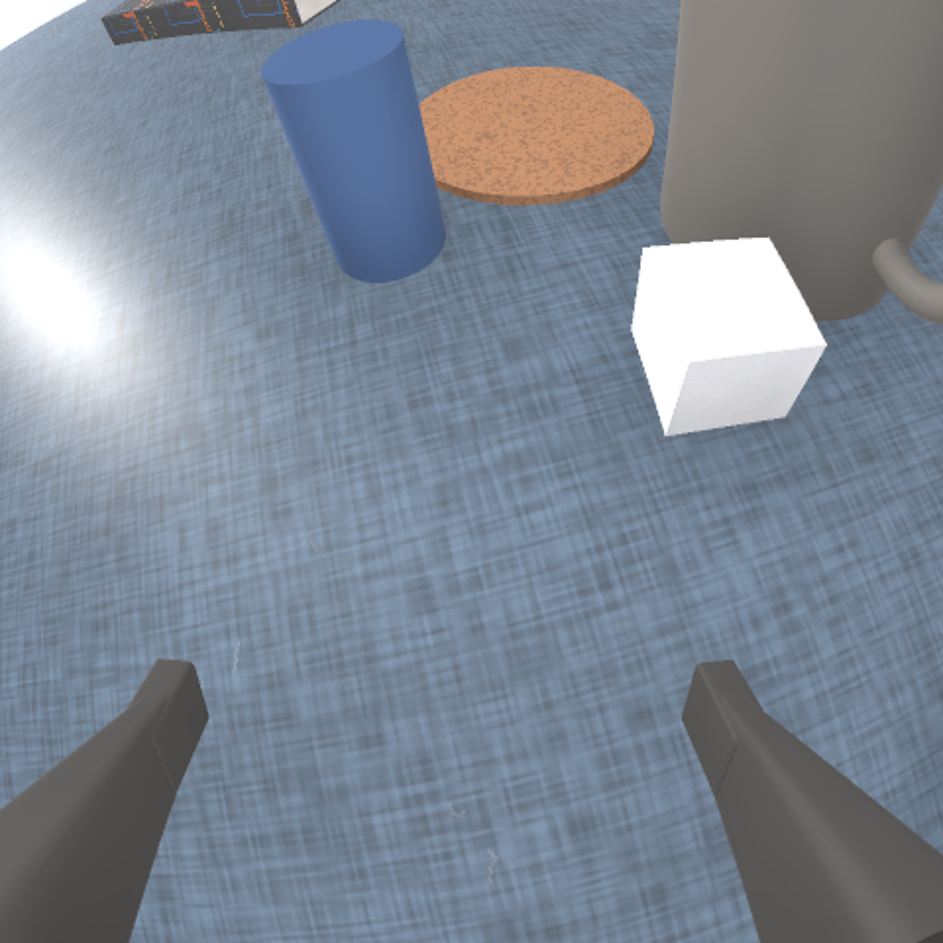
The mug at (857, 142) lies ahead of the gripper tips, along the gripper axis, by 3 centimetres.
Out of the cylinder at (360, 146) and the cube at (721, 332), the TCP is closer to the cube.
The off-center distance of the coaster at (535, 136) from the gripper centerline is 3 centimetres right.
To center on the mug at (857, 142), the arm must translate right.
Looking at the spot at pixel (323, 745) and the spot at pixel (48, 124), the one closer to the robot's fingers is the spot at pixel (323, 745).
